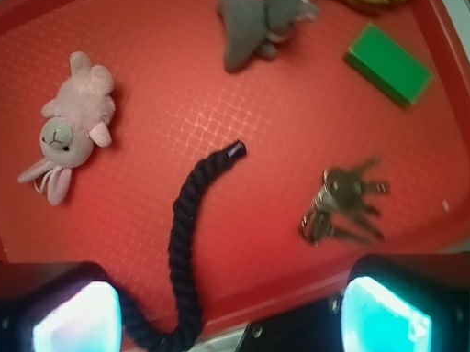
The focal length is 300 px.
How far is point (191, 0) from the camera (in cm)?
24.0
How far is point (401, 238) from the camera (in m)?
0.227
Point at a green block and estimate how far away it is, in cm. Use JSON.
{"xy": [374, 55], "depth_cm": 22.1}
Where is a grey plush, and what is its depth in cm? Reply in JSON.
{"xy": [260, 22], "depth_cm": 20.7}
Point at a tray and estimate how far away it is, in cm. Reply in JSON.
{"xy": [136, 9], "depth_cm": 24.3}
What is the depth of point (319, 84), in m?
0.235
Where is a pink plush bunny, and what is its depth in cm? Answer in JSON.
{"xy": [81, 112], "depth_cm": 21.2}
